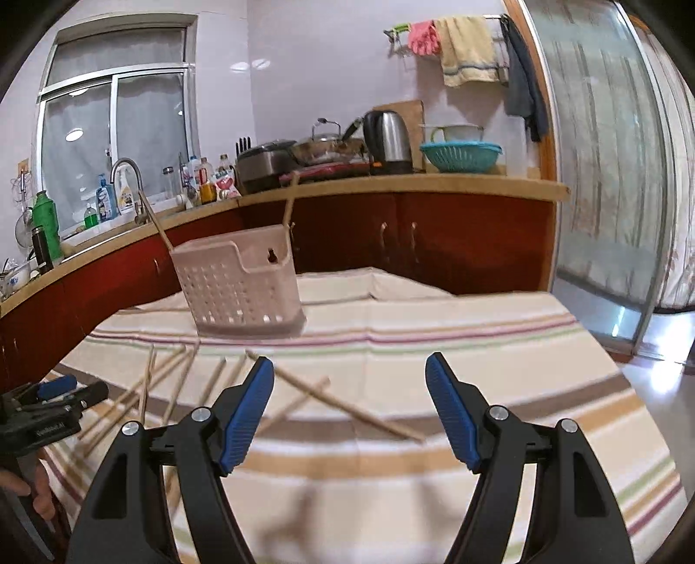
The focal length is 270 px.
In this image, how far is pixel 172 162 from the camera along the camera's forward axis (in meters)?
1.27

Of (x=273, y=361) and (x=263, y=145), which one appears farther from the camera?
(x=263, y=145)

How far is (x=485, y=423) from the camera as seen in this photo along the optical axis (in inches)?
2.75

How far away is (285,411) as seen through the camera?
0.791 feet

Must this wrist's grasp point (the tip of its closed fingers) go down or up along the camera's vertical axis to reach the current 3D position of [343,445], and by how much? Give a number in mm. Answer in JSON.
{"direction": "down", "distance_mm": 93}

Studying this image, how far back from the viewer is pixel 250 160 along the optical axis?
41.36 inches

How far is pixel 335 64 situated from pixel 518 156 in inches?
42.09

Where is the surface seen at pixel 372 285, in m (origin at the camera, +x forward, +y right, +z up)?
(0.518, 0.046, 0.015)

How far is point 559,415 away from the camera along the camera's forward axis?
0.571ft

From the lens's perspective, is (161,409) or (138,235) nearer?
(161,409)

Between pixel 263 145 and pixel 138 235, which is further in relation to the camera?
pixel 263 145

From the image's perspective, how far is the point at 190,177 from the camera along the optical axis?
118.4cm

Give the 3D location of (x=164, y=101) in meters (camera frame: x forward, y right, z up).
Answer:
(1.076, -1.215, 1.259)

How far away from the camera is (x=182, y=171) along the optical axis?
1167mm

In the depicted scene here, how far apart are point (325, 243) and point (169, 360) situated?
597 mm

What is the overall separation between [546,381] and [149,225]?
109.0cm

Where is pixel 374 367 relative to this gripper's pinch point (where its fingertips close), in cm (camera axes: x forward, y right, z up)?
(16.0, 2.7, -4.7)

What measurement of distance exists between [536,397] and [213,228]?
111.0 centimetres

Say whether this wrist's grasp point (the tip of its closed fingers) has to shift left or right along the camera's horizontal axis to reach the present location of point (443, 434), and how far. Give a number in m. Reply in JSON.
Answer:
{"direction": "right", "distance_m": 0.079}

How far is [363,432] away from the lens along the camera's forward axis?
0.691 ft

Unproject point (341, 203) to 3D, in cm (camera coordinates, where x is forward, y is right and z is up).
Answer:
(73.0, -2.2, 25.5)

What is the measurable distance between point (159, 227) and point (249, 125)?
1674 millimetres

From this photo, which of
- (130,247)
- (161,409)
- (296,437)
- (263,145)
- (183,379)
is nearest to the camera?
(296,437)

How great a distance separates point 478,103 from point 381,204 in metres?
0.72

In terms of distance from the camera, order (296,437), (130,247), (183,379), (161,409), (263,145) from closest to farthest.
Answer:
(296,437) < (161,409) < (183,379) < (130,247) < (263,145)

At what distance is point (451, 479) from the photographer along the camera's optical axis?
0.509 ft

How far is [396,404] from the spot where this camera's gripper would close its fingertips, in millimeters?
134
